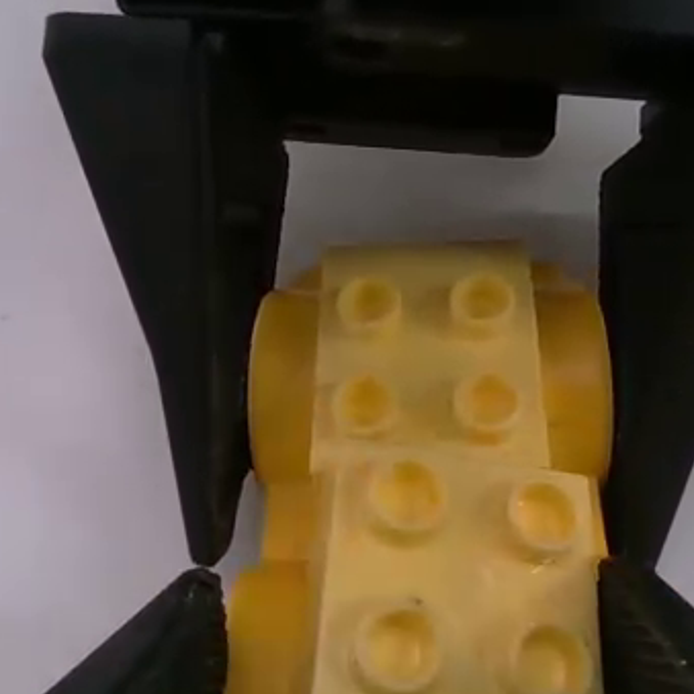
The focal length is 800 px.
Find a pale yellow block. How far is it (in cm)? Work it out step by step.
Position in the image: (457, 658)
Endpoints: (318, 623), (596, 623)
Size in the image = 596 − 318 = 278 px
True size ≈ 3.0 cm
Depth = focal length × true size / size in the image = 800 × 3.0 / 278 = 8.6 cm
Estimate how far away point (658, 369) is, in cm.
10.6
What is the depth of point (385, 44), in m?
0.099
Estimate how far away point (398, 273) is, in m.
0.109
